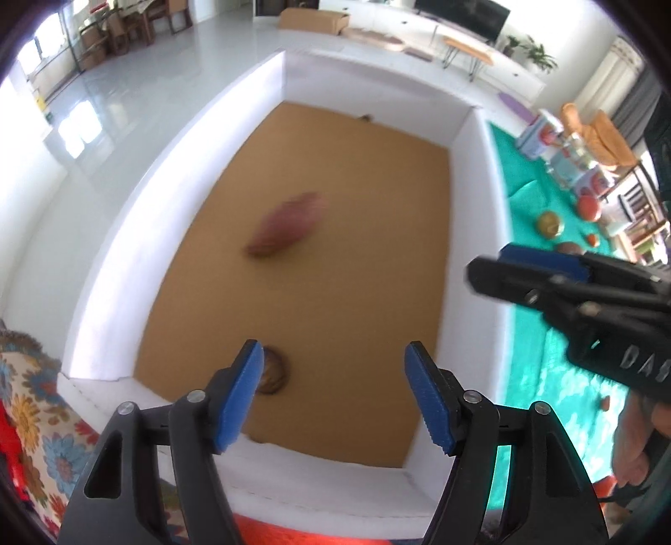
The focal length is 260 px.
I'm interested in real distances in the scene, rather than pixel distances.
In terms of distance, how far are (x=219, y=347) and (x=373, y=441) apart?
0.167 m

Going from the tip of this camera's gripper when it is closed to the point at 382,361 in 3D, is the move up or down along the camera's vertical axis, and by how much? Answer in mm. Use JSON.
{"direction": "down", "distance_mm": 43}

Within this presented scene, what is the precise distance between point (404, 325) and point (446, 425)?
18.7 centimetres

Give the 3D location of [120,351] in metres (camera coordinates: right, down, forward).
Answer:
(-0.189, 0.065, 0.167)

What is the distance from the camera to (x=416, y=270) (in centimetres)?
26.5

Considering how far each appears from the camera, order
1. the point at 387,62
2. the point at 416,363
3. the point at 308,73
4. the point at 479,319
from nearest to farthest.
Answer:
the point at 416,363 → the point at 479,319 → the point at 308,73 → the point at 387,62

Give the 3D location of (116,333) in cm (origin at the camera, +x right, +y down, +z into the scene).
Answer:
(-18.2, 4.7, 15.9)

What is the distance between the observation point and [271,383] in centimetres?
20.2

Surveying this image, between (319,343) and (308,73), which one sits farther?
(308,73)

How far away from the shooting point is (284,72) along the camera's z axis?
29.0cm

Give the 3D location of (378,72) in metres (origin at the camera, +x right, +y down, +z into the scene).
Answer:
(0.062, -0.278, 0.266)

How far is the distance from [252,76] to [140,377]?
35.5 cm

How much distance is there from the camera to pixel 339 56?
258 mm

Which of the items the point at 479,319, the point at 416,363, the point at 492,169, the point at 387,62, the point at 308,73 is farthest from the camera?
the point at 387,62

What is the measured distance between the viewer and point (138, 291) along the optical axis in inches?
7.21

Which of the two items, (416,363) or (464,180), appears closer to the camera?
(416,363)

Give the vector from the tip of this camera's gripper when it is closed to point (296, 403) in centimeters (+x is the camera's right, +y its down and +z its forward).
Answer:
(-3.1, 7.6, 7.7)

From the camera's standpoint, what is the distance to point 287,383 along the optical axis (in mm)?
213

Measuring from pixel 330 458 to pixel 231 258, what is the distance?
8.41 inches

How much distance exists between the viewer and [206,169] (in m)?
0.236

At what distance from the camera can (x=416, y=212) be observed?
29.1cm

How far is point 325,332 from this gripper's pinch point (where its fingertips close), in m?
0.103

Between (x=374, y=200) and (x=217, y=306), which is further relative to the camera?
(x=374, y=200)

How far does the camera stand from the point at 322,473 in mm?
165

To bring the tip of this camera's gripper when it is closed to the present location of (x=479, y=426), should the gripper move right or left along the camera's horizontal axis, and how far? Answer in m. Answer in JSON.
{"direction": "right", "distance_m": 0.041}

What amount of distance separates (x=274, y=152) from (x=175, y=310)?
0.221m

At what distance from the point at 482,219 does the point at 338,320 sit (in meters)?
0.171
